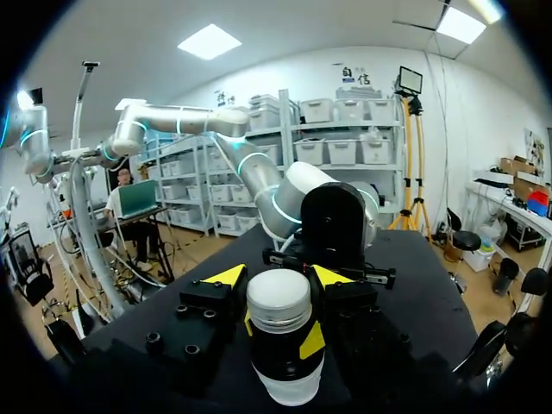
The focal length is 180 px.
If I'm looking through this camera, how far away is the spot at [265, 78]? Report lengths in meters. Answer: I'd say 2.1 meters.
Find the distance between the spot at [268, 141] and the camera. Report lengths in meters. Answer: It's roughly 2.2 meters from the lens.
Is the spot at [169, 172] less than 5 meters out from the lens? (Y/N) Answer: Y
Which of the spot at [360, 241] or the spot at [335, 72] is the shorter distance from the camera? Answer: The spot at [360, 241] is the nearer one.
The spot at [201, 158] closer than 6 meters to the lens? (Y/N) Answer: Y
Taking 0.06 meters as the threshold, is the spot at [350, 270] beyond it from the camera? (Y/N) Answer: Y
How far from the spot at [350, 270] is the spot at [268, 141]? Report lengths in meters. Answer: approx 2.2 meters
